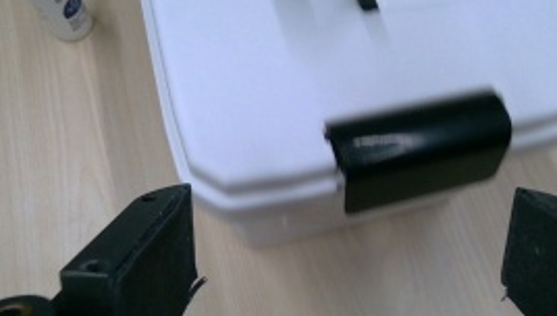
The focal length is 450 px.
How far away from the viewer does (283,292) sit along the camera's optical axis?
28.0 cm

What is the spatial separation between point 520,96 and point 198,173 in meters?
0.123

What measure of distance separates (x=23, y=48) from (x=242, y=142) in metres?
0.266

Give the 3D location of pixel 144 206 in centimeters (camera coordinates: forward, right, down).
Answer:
(8.8, -2.6, 0.9)

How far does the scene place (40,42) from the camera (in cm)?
34.7

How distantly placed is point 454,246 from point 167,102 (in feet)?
0.707

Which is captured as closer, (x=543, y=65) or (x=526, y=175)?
(x=543, y=65)

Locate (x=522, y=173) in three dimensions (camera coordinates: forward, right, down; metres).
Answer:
(0.314, 0.176, 0.011)

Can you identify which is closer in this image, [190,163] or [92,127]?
[190,163]

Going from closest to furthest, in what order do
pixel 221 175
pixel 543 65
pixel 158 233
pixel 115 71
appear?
pixel 158 233, pixel 221 175, pixel 543 65, pixel 115 71

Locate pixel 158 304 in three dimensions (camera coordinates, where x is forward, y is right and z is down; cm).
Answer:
(7.9, -2.1, 2.6)

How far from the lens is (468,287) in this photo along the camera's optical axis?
0.282 metres

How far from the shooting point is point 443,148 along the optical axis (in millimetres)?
160

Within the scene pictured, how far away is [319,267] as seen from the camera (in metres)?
0.286

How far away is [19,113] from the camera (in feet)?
1.065

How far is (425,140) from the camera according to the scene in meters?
0.159

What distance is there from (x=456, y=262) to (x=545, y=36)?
0.530 ft

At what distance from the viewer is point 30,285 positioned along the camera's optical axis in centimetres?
28.1

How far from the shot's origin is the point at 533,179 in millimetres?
312

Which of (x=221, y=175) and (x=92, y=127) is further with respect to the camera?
(x=92, y=127)

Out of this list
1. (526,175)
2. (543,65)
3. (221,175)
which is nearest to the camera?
(221,175)

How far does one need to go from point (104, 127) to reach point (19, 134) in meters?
0.057

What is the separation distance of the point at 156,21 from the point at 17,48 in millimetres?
223
